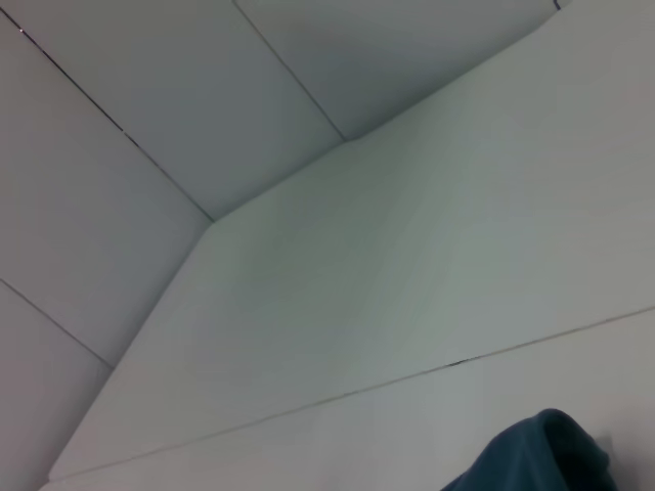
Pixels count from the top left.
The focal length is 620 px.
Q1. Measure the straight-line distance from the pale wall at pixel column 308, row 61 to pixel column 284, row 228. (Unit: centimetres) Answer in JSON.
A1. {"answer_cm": 26.5}

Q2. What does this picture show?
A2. Plain pale panels with thin dark seams fill most of the tilted view, and a piece of dark blue-green fabric pokes up at the bottom right.

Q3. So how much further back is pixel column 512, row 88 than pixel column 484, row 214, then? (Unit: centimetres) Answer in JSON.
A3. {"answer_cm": 16.4}

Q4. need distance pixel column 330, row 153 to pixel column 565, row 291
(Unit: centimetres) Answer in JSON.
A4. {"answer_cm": 67.0}

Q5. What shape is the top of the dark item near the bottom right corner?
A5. It has a rounded, folded-over top.

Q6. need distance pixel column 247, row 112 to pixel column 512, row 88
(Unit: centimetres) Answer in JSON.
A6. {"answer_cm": 48.4}

